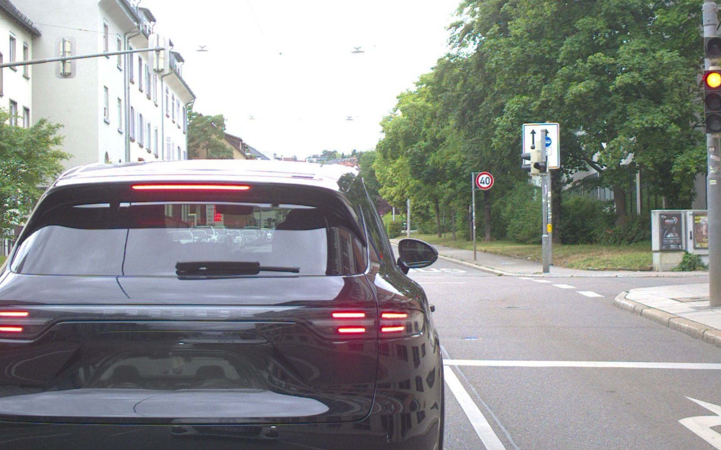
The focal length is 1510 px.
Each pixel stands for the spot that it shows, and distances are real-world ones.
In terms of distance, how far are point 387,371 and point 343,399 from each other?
0.18m

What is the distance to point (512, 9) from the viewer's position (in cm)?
5136

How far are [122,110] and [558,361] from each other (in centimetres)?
5886

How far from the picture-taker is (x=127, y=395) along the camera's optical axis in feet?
17.5

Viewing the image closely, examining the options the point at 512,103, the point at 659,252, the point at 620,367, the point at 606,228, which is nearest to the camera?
the point at 620,367

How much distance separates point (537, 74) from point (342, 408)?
1673 inches

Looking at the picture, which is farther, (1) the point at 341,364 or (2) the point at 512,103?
(2) the point at 512,103

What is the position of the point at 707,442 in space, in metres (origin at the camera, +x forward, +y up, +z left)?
(9.64, -1.38, -2.21)

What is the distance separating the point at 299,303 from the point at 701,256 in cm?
3231

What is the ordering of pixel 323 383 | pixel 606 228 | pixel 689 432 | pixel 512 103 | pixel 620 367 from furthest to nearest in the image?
1. pixel 606 228
2. pixel 512 103
3. pixel 620 367
4. pixel 689 432
5. pixel 323 383

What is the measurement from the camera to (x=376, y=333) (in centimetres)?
542

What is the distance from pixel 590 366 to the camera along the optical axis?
553 inches

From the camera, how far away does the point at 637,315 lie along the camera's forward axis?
66.5ft

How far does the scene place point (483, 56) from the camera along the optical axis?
54555 millimetres

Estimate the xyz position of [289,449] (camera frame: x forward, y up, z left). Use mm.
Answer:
(5322, -788, 251)

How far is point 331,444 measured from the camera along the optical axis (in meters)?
5.43

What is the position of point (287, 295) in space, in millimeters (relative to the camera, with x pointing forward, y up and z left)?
(5386, -249, 259)

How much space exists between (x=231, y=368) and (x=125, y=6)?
67.0 m

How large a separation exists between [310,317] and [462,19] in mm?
57374

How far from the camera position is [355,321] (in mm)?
5433

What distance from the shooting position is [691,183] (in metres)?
42.0

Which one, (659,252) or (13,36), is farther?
(13,36)

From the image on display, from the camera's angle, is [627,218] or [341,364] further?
[627,218]
